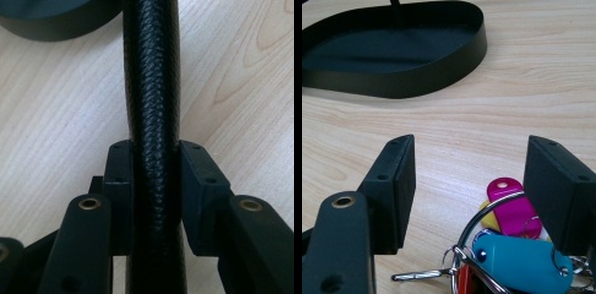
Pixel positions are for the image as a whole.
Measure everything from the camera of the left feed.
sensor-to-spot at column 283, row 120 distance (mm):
176
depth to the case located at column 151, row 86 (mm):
98
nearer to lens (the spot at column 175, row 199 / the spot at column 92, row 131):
spot at column 175, row 199
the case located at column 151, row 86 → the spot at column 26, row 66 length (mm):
144
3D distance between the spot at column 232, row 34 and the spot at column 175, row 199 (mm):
139
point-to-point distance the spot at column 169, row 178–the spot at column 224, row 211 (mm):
25
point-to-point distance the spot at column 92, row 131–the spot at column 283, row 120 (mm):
127
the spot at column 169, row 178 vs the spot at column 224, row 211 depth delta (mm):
20
